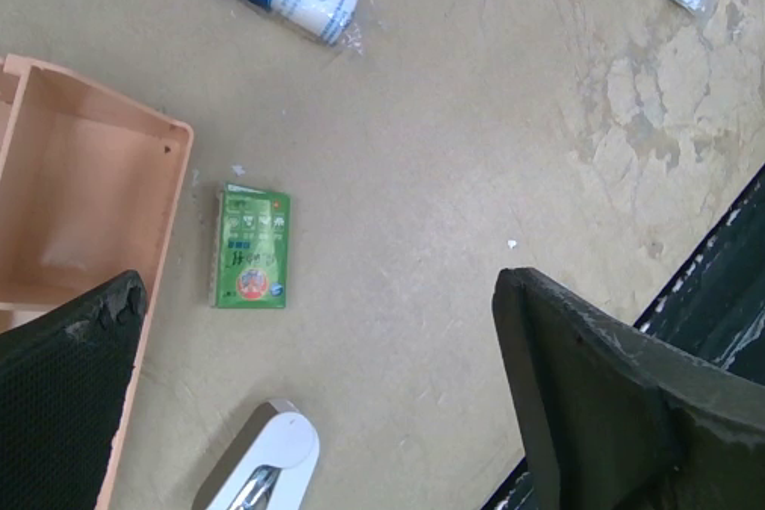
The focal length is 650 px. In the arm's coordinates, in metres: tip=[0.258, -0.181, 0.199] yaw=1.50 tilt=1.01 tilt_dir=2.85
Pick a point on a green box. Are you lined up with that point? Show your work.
Green box: at (250, 244)
Where the gripper would land if lowered straight down: (231, 275)
Gap right in the image ≈ 0.008 m
Gap up in the image ≈ 0.015 m
Image right, in the arm's axes = (cos(yaw), sin(yaw)) = (cos(1.50), sin(1.50)) = (0.071, 0.997)
Image up, in the arm's axes = (-sin(yaw), cos(yaw)) = (-0.997, 0.071)
Move = gap right · image right + gap up · image up = 0.008 · (0.071, 0.997) + 0.015 · (-0.997, 0.071) = (-0.014, 0.009) m
Goal = tip + move = (0.258, -0.181) + (-0.014, 0.009) = (0.244, -0.172) m
Distance to move = √((-0.014)² + 0.009²) = 0.017 m
Lined up (within 0.02 m)? 0.017 < 0.02, so yes
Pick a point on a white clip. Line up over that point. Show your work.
White clip: at (260, 486)
Where the gripper would land if lowered straight down: (231, 275)
Gap right in the image ≈ 0.016 m
Gap up in the image ≈ -0.096 m
Image right, in the arm's axes = (cos(yaw), sin(yaw)) = (cos(1.50), sin(1.50)) = (0.071, 0.997)
Image up, in the arm's axes = (-sin(yaw), cos(yaw)) = (-0.997, 0.071)
Move = gap right · image right + gap up · image up = 0.016 · (0.071, 0.997) + (-0.096) · (-0.997, 0.071) = (0.097, 0.009) m
Goal = tip + move = (0.258, -0.181) + (0.097, 0.009) = (0.355, -0.172) m
Distance to move = √(0.097² + 0.009²) = 0.097 m
Already lined up (within 0.02 m)? 0.097 ≥ 0.02, so no
